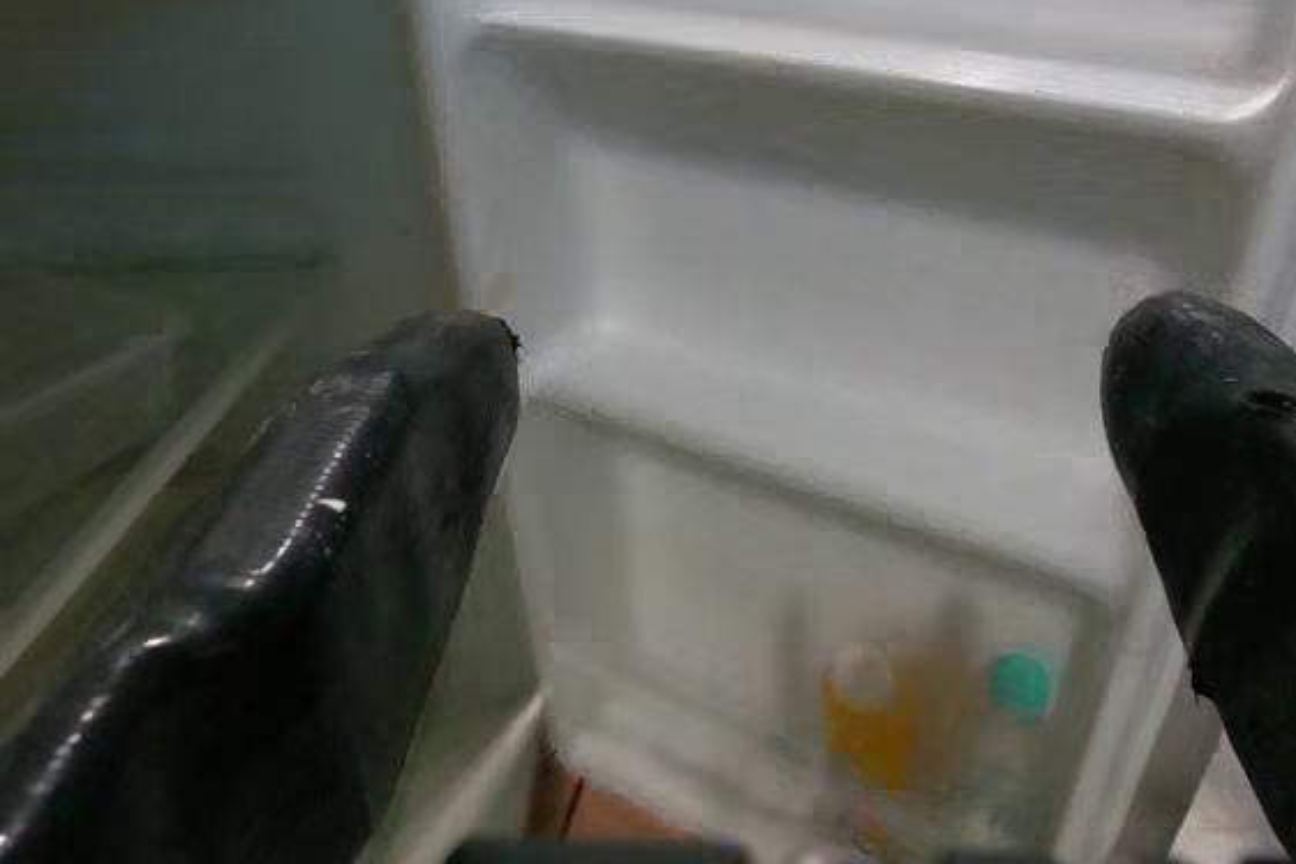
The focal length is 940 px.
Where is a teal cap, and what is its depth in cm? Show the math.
Pixel: (1017, 687)
Edge pixels: (989, 687), (1049, 687)
Size in pixels = 1049 − 989 = 60 px
Physical size ≈ 3.0 cm
Distance from the camera = focal length × physical size / size in pixels = 940 × 3.0 / 60 = 47.0 cm
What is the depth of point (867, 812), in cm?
54.9
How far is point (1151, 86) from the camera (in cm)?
30.0
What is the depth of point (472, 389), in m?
0.087
